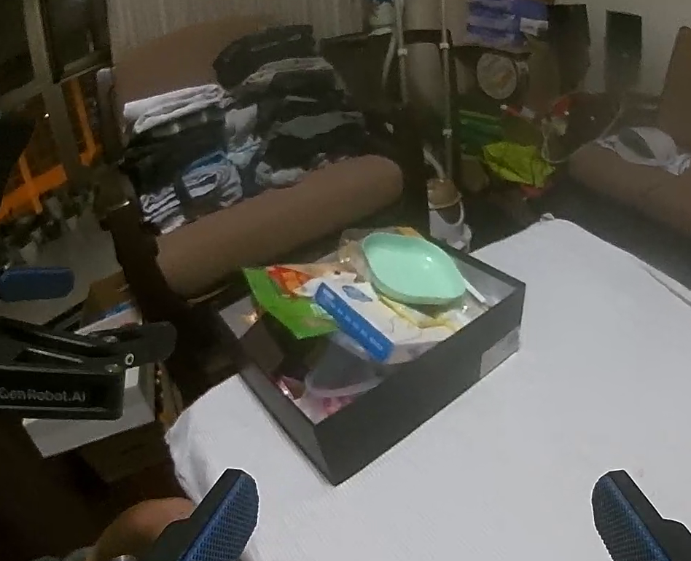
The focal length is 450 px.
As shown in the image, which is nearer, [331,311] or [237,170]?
[331,311]

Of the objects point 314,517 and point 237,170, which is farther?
point 237,170

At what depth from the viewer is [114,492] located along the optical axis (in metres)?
0.987

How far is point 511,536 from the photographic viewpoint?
38.6cm

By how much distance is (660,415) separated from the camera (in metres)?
0.462

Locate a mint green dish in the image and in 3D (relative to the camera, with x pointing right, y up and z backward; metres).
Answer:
(409, 267), at (0.079, 0.016, -0.558)

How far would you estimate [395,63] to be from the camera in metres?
1.372

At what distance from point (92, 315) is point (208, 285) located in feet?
2.014

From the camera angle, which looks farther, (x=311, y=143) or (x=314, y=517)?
(x=311, y=143)

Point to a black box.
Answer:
(435,381)

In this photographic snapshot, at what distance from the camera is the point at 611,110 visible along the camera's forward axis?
1.263m

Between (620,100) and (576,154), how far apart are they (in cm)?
29.8

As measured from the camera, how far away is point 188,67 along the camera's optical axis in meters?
1.359

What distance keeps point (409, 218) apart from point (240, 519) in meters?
1.280

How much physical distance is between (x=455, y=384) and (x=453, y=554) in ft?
0.702

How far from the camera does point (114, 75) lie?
1.279m

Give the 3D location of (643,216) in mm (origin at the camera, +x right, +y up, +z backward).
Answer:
(852, 217, -1102)

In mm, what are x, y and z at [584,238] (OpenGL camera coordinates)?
(480, 98, -827)

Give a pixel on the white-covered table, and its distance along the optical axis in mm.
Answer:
(507, 515), 408 mm

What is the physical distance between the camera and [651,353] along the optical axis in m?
0.550

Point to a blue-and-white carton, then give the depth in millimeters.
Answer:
(355, 314), 459 millimeters
